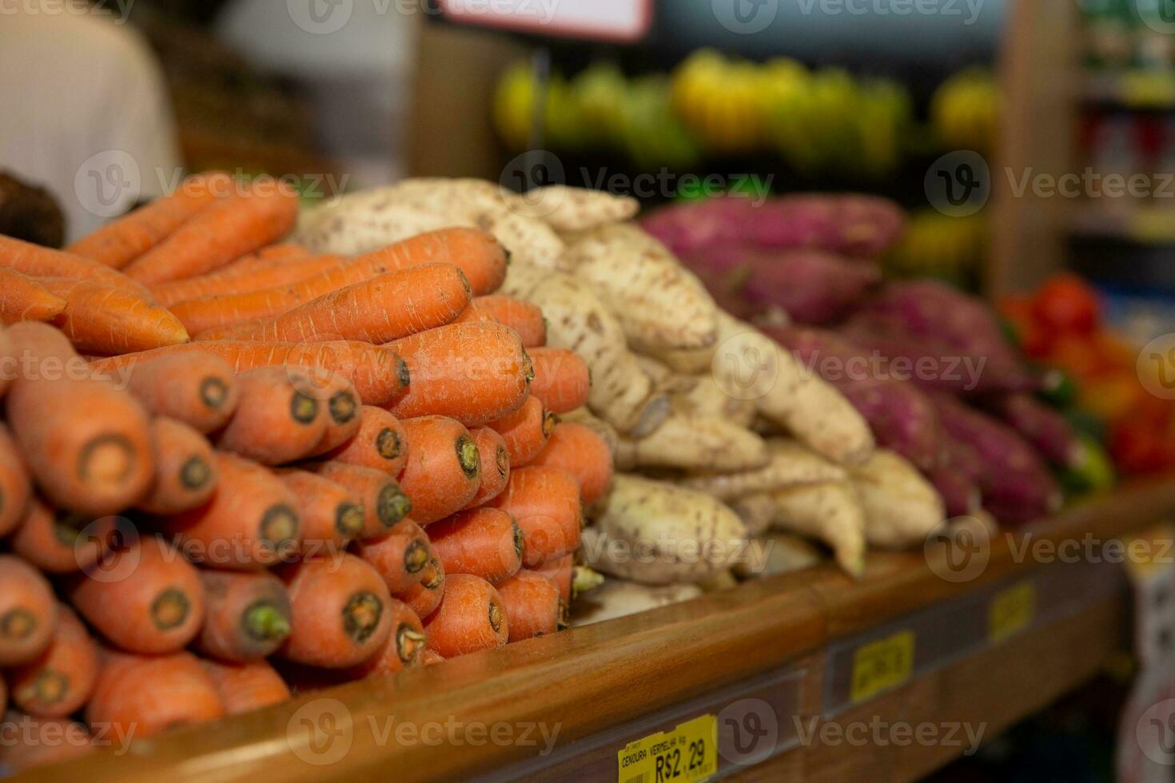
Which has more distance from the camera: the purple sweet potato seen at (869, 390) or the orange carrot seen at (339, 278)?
The purple sweet potato.
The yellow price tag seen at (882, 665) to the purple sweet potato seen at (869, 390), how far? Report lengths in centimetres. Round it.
20 centimetres.
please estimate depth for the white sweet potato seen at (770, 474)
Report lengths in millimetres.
1118 millimetres.
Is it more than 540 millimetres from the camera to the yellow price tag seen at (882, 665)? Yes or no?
Yes.
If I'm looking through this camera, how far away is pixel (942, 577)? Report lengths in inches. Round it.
46 inches.
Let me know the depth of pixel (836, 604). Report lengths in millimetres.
1051 millimetres.
